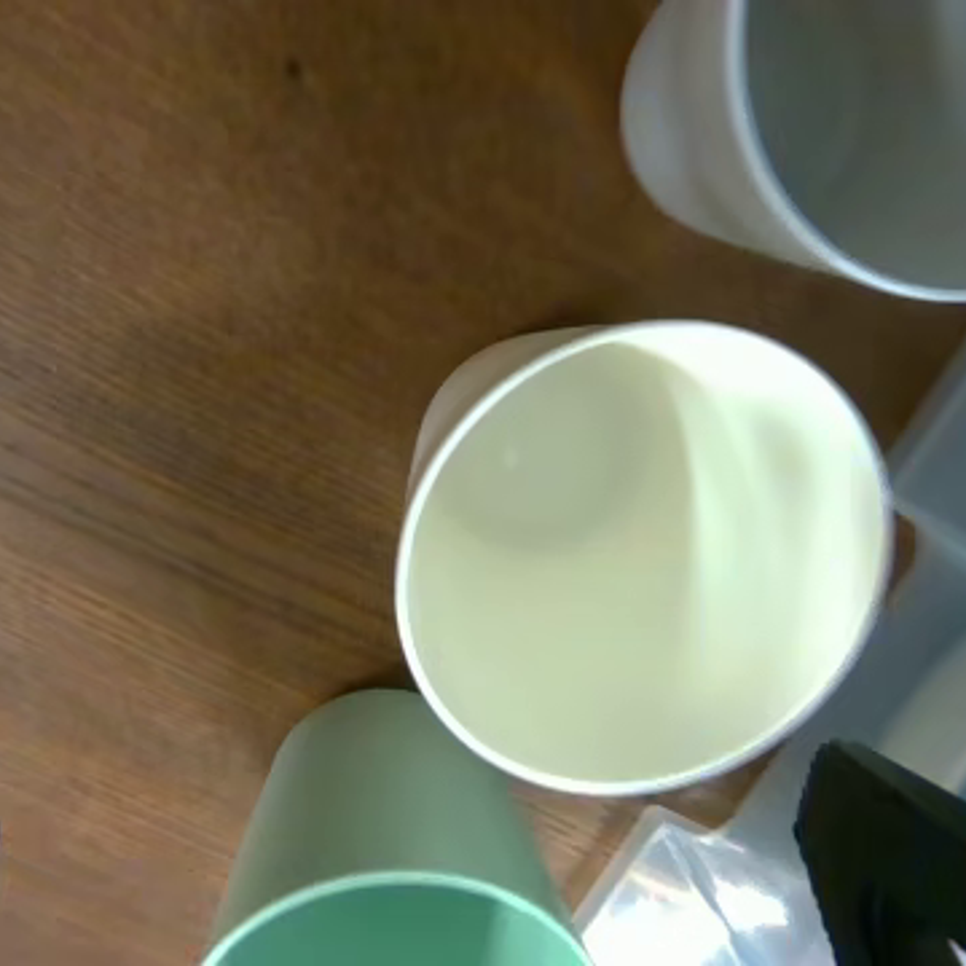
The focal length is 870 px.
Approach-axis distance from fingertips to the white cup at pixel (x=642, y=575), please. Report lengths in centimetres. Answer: approx. 9.7 centimetres
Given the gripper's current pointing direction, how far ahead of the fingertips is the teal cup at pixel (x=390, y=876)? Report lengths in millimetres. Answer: approx. 30 millimetres
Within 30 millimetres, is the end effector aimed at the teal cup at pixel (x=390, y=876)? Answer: no
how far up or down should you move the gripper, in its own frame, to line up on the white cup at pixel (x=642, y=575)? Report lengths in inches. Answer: down: 1.3 inches
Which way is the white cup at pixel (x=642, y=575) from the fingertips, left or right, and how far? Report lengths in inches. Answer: right: 2.1 inches
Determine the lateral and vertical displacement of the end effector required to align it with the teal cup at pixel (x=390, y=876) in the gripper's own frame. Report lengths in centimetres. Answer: left: 0.1 centimetres, then down: 5.0 centimetres
